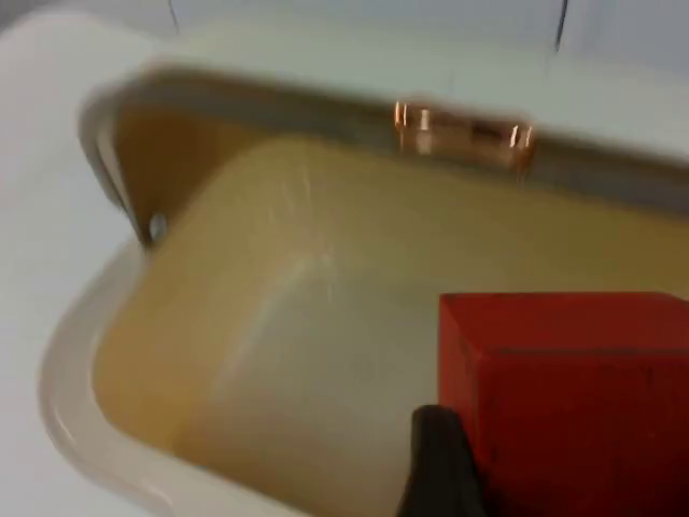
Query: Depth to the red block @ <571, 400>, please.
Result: 10.1 centimetres
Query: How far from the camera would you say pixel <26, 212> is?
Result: 56.6 centimetres
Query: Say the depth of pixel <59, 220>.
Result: 55.8 centimetres
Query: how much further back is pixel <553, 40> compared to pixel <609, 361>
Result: 36.8 centimetres
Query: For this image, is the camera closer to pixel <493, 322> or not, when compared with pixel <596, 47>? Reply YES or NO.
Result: YES
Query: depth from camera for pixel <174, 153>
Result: 35.5 centimetres
